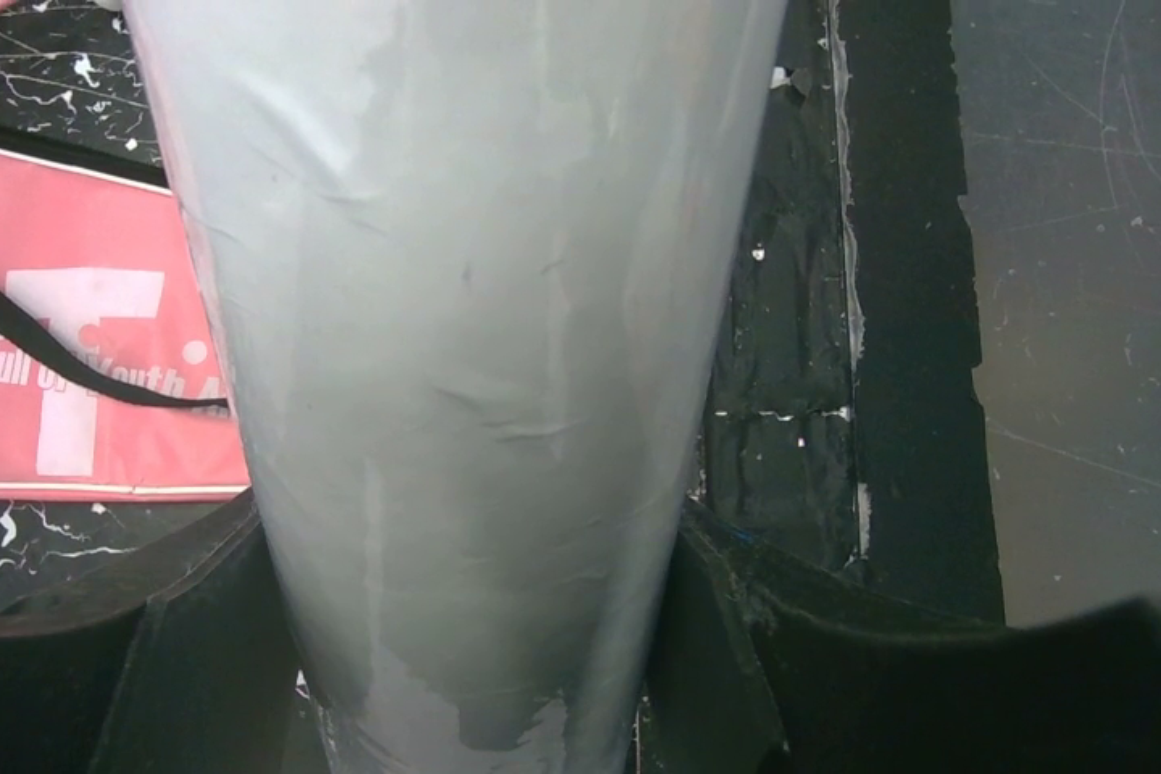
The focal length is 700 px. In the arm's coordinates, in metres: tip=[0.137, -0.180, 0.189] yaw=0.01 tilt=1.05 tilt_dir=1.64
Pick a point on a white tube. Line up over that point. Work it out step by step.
White tube: pixel (457, 165)
Where the gripper would land: (470, 476)
Offset right in the image ~ 0.009 m
Offset up in the image ~ 0.021 m
Image right, in the arm's axes = (cos(yaw), sin(yaw)) = (cos(0.01), sin(0.01)) = (1.000, 0.010)
Image up, in the arm's axes = (-sin(yaw), cos(yaw)) = (-0.010, 1.000)
Move = offset right * image right + offset up * image up = 0.009 * (1.000, 0.010) + 0.021 * (-0.010, 1.000) = (0.009, 0.021) m
Target = tip + move = (0.137, -0.180) + (0.009, 0.021) = (0.146, -0.159) m
Length of the move = sqrt(0.009**2 + 0.021**2) = 0.023 m
Already lined up (within 0.02 m)? 0.023 >= 0.02, so no
